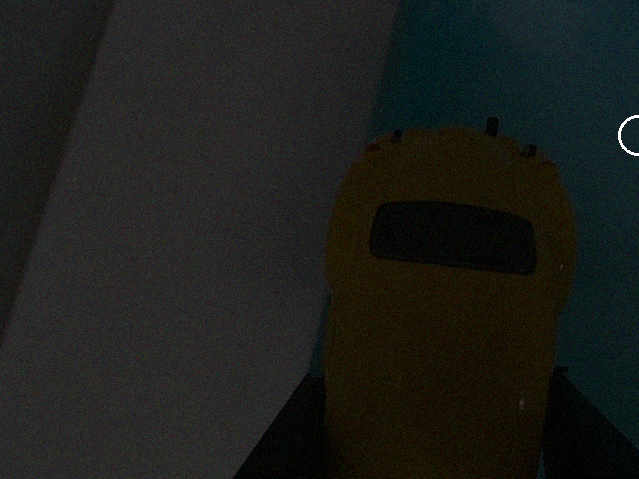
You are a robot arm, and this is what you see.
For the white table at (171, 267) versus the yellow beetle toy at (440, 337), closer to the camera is the yellow beetle toy.
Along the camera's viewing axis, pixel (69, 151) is 300 mm out.
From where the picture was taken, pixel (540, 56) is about 272 mm away.
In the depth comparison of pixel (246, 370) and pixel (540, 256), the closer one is pixel (540, 256).
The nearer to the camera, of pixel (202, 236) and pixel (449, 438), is pixel (449, 438).
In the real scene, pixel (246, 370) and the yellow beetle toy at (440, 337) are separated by 185 mm, point to point.
